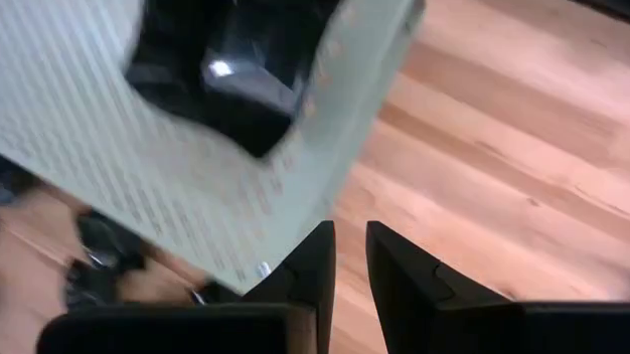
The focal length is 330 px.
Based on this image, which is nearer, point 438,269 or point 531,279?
point 438,269

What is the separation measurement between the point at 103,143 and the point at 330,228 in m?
0.181

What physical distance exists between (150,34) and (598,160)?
326 millimetres

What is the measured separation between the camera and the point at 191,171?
0.636 feet

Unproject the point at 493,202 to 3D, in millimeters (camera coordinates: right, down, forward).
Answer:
(155, 22, 278)

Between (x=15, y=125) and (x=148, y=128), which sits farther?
(x=15, y=125)

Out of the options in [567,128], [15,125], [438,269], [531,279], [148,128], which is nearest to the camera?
[438,269]

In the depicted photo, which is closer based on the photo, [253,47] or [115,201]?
[253,47]

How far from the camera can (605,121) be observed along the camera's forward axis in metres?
0.245

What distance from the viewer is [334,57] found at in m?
0.159

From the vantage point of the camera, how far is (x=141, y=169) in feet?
0.663

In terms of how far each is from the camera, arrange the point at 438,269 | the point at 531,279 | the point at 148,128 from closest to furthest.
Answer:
the point at 438,269
the point at 148,128
the point at 531,279

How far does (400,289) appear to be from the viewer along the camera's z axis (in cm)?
7.1

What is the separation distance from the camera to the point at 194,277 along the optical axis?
0.382m

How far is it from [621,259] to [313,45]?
306 mm

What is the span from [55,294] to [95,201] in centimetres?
34.7

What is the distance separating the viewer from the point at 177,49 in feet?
0.535

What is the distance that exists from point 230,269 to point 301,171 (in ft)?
0.260

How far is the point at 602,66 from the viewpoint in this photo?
0.780 ft

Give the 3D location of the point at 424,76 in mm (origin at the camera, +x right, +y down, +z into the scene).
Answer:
(92, -84, 272)

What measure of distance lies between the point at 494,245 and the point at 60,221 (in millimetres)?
506

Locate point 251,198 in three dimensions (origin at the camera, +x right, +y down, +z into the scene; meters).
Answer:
(-0.037, 0.012, 0.188)

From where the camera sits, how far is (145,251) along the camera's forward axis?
39.0cm
